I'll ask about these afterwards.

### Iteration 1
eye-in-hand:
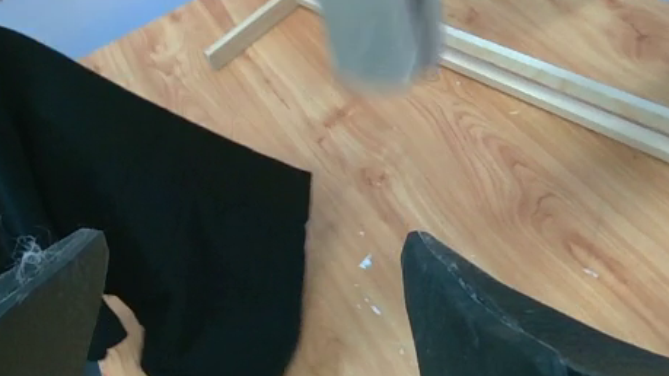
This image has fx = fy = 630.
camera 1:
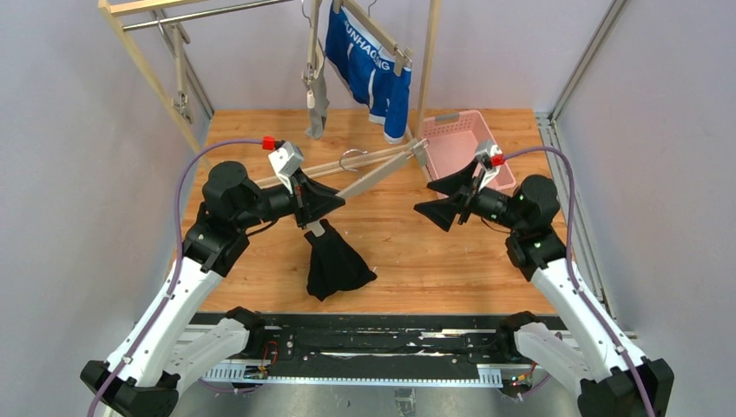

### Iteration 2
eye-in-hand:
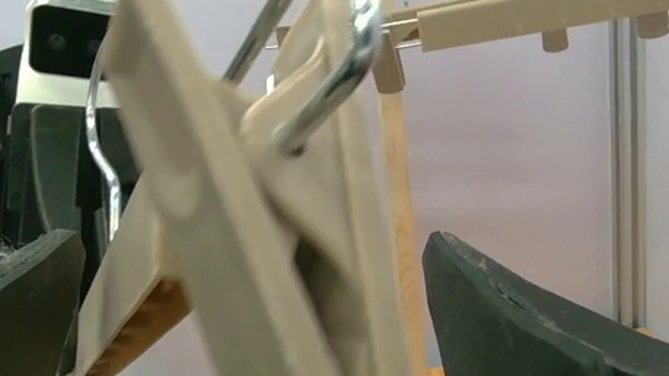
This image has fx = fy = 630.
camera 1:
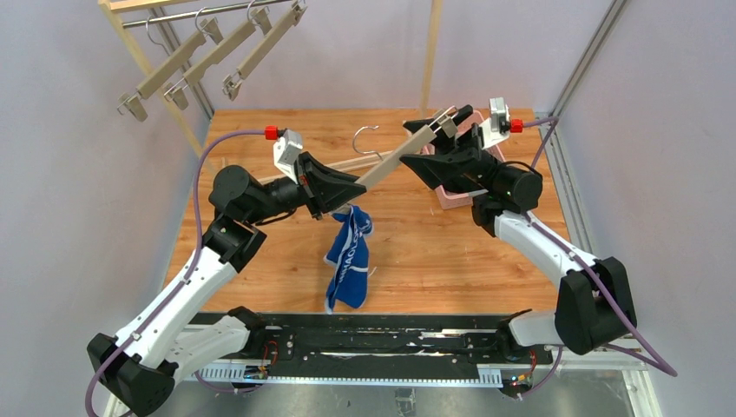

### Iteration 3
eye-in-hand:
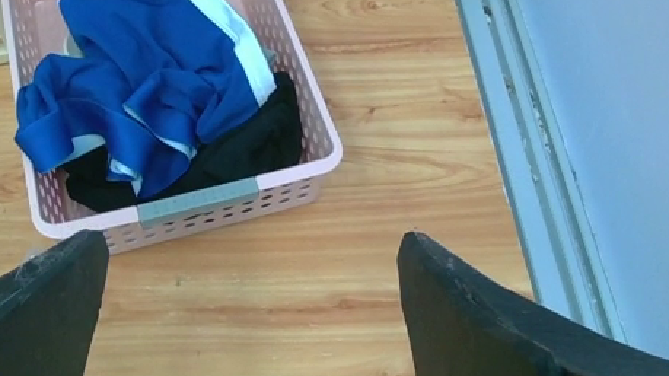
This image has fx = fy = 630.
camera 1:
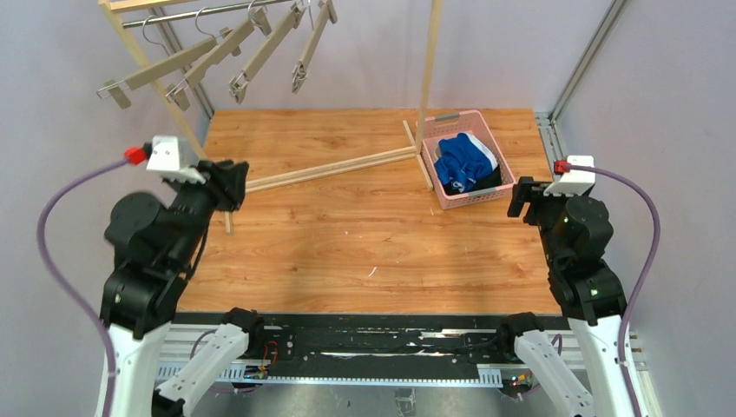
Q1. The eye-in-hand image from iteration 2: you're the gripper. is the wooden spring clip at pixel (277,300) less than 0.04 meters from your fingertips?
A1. No

